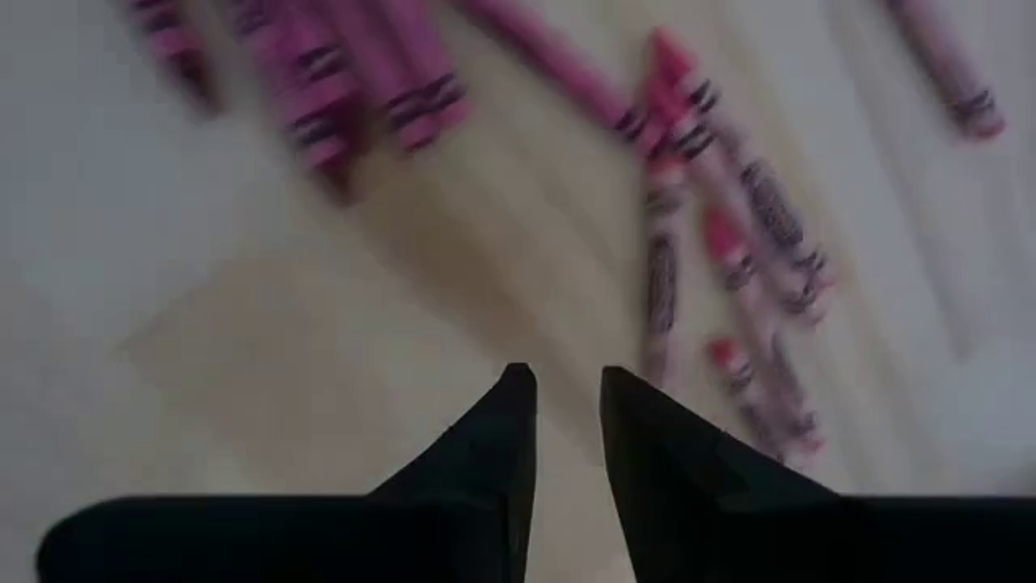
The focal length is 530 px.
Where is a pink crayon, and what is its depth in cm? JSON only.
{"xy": [962, 86], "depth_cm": 15.8}
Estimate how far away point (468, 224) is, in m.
0.144
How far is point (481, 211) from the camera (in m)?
0.144
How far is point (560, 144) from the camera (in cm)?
14.3
